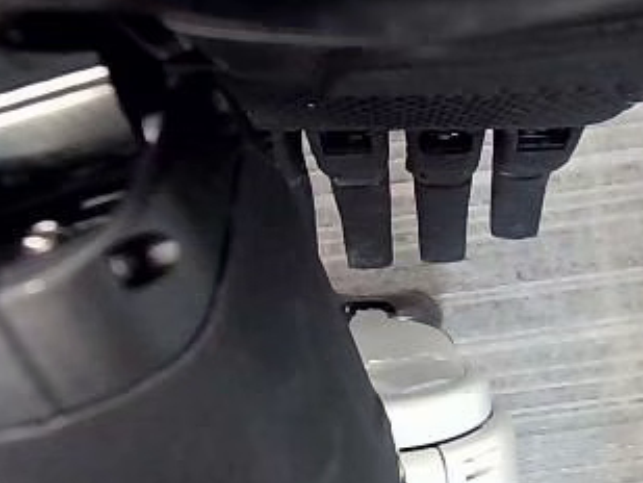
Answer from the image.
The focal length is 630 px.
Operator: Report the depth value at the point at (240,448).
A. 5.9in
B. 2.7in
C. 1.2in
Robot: B
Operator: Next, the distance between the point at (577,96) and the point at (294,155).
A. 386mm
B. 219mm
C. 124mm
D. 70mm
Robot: D
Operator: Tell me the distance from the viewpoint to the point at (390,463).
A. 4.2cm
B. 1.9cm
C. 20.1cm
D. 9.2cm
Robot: D
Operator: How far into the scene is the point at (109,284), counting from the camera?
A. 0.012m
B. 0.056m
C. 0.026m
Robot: B
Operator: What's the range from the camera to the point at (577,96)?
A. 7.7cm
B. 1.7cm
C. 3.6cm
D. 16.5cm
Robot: A
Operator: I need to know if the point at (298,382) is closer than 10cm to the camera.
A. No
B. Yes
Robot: B
